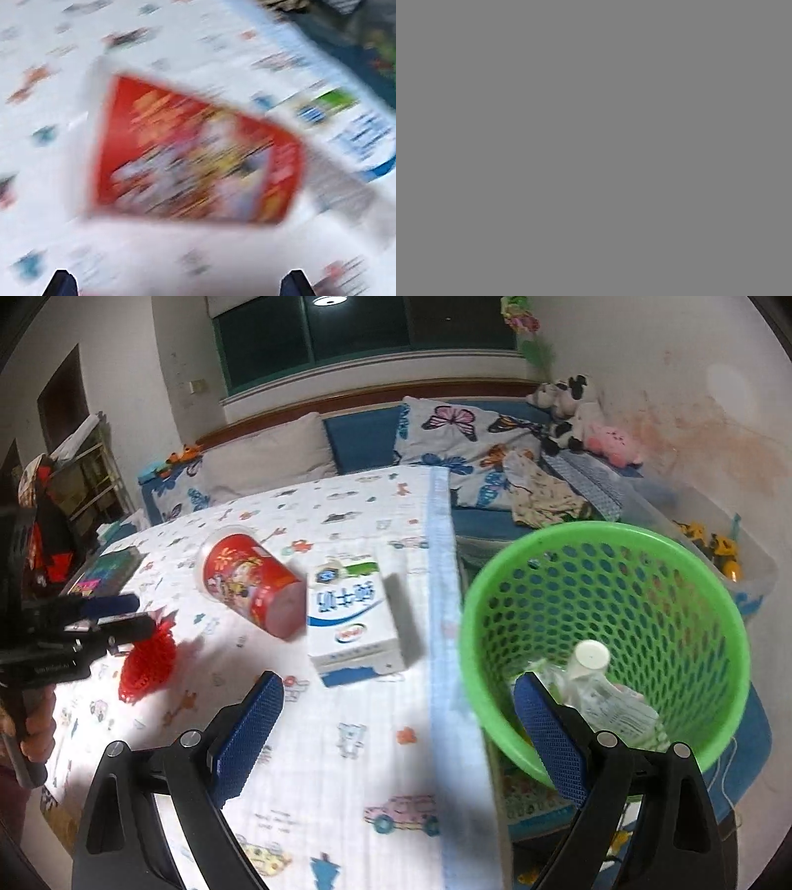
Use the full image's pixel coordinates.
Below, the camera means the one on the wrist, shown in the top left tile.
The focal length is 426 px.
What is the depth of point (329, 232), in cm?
24.5
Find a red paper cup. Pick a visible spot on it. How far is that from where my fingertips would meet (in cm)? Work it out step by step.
Where the fingertips would meet: at (174, 282), depth ≈ 13.1 cm
Red paper cup: at (191, 155), depth ≈ 20.0 cm
Forward = object depth − fingertip depth = 20.0 − 13.1 = 6.9 cm
Right of the fingertips ≈ 0.8 cm
Down from the fingertips ≈ -4.3 cm
Distance = √(forward² + right² + down²) = √(6.9² + 0.8² + (-4.3)²) = 8.2 cm
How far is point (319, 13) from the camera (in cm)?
104.8
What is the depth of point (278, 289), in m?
0.218
